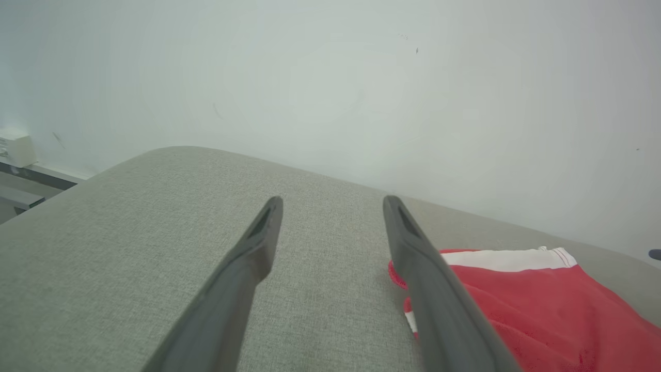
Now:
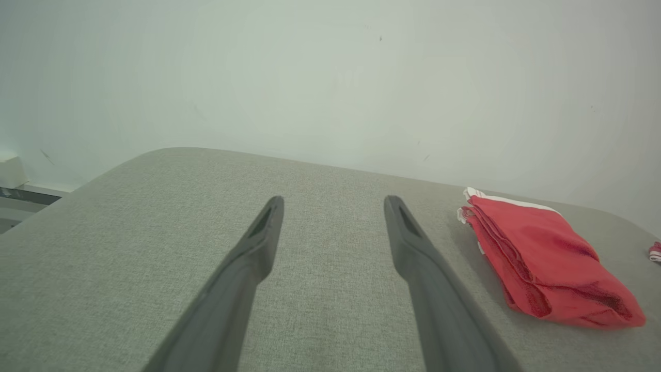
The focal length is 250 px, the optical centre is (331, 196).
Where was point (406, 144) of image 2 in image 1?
[429, 159]
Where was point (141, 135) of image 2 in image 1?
[153, 127]
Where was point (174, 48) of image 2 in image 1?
[193, 39]
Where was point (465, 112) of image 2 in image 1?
[497, 130]
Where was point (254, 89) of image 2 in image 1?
[274, 88]
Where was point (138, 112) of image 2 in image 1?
[152, 103]
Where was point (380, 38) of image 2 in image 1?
[413, 44]
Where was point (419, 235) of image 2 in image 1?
on the gripper
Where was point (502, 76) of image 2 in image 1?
[541, 95]
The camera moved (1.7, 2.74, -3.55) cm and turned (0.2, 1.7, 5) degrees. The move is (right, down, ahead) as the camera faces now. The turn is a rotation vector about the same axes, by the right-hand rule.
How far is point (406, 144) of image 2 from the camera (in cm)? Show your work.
Same point in image 1: (429, 159)
Lens distortion: small
Corrected for the turn = (429, 159) rotated by (-0.2, -1.7, -5) degrees = (417, 152)
Disparity in x = 417 - 406 = 11 px
Pixels from centre = 417 - 331 = 86 px
Depth = (focal length · move right - pixels from centre · move ahead) / disparity = (250 · 1.7 - 86 · (-3.55)) / 11 = (425 - (-305.3)) / 11 = 730.3 / 11 = 66.4 cm
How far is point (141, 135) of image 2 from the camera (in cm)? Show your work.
Same point in image 1: (153, 127)
Lens distortion: small
Corrected for the turn = (153, 127) rotated by (-0.2, -1.7, -5) degrees = (136, 143)
Disparity in y = 143 - 135 = 8 px, too small to triangulate
Depth ≈ 64.4 cm
